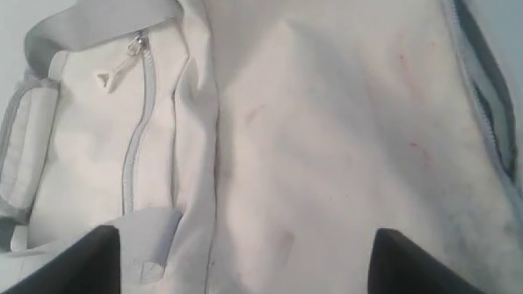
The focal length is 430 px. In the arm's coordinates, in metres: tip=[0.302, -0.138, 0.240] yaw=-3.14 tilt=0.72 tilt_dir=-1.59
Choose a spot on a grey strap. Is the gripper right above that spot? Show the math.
Grey strap: pixel (140, 3)
Spot straight below the gripper: (240, 280)
Offset right in the picture ~ -0.078 m
Offset up in the picture ~ 0.203 m
Picture right, in the arm's axes = (cos(yaw), sin(yaw)) = (cos(-3.14), sin(-3.14)) = (-1.000, -0.002)
Picture up, in the arm's axes = (-sin(yaw), cos(yaw)) = (0.002, -1.000)
Move = offset right * picture right + offset up * picture up = -0.078 * (-1.000, -0.002) + 0.203 * (0.002, -1.000) = (0.078, -0.203) m
New position = tip + move = (0.302, -0.138) + (0.078, -0.203) = (0.380, -0.341) m
Distance to move = sqrt(0.078**2 + (-0.203)**2) = 0.217 m
Lined up (within 0.02 m)? 0.217 >= 0.02, so no
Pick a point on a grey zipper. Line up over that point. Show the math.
Grey zipper: pixel (149, 76)
Spot straight below the gripper: (240, 280)
Offset right in the picture ~ -0.071 m
Offset up in the picture ~ 0.152 m
Picture right, in the arm's axes = (cos(yaw), sin(yaw)) = (cos(-3.14), sin(-3.14)) = (-1.000, -0.002)
Picture up, in the arm's axes = (-sin(yaw), cos(yaw)) = (0.002, -1.000)
Move = offset right * picture right + offset up * picture up = -0.071 * (-1.000, -0.002) + 0.152 * (0.002, -1.000) = (0.071, -0.152) m
New position = tip + move = (0.302, -0.138) + (0.071, -0.152) = (0.373, -0.290) m
Distance to move = sqrt(0.071**2 + (-0.152)**2) = 0.168 m
Already lined up (within 0.02 m)? 0.168 >= 0.02, so no
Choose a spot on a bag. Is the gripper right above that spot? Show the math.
Bag: pixel (210, 67)
Spot straight below the gripper: (240, 280)
Offset right in the picture ~ -0.024 m
Offset up in the picture ~ 0.156 m
Picture right, in the arm's axes = (cos(yaw), sin(yaw)) = (cos(-3.14), sin(-3.14)) = (-1.000, -0.002)
Picture up, in the arm's axes = (-sin(yaw), cos(yaw)) = (0.002, -1.000)
Move = offset right * picture right + offset up * picture up = -0.024 * (-1.000, -0.002) + 0.156 * (0.002, -1.000) = (0.024, -0.156) m
New position = tip + move = (0.302, -0.138) + (0.024, -0.156) = (0.326, -0.294) m
Distance to move = sqrt(0.024**2 + (-0.156)**2) = 0.158 m
Lined up (within 0.02 m)? 0.158 >= 0.02, so no
